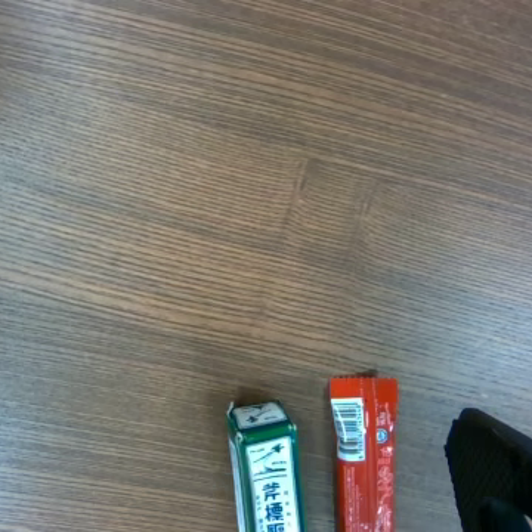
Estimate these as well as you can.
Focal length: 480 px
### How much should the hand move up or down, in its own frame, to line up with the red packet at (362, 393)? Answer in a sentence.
In the end effector's frame, the vertical correction needed to align with the red packet at (362, 393) is 95 mm down.

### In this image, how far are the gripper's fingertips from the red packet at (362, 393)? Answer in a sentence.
The Euclidean distance from the gripper fingertips to the red packet is 173 mm.

